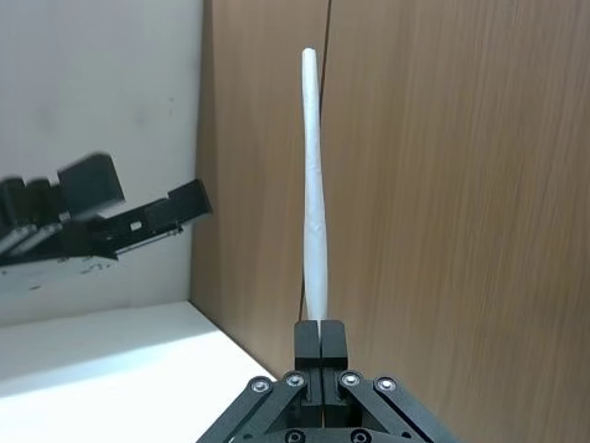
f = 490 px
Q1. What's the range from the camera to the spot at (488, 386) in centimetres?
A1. 42.9 centimeters

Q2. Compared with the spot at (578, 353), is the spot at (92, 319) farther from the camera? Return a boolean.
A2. true

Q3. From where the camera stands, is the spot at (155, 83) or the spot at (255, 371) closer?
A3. the spot at (255, 371)

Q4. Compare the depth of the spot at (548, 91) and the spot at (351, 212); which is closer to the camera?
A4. the spot at (548, 91)

